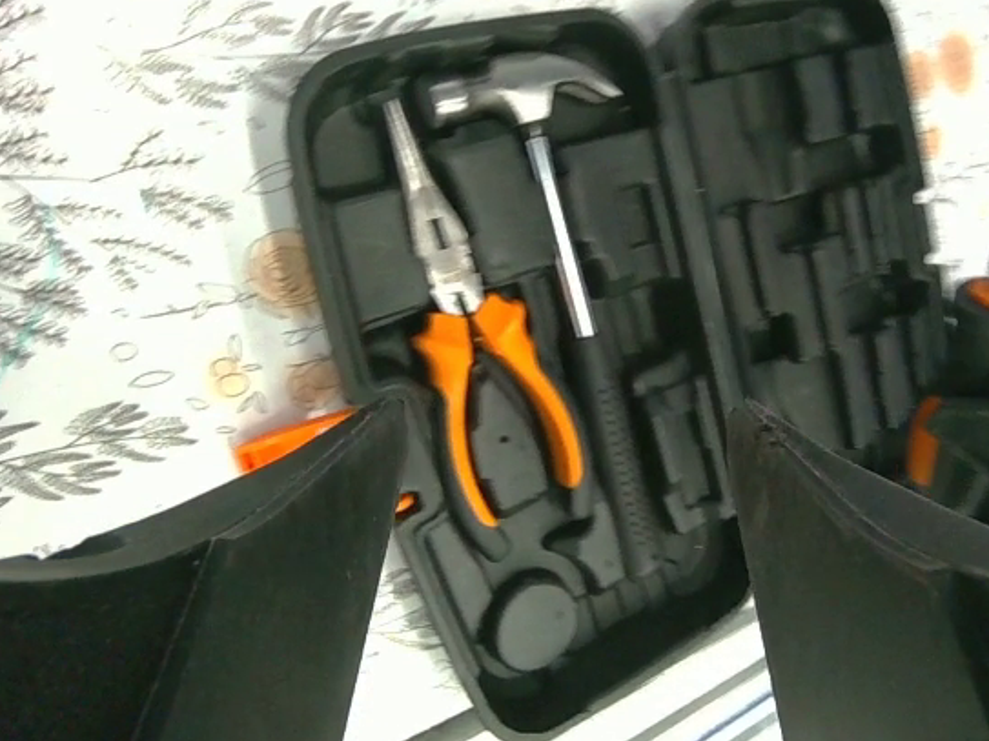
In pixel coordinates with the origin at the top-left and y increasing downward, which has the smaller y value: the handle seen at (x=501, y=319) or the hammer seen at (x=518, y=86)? The hammer
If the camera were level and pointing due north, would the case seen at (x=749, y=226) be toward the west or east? East
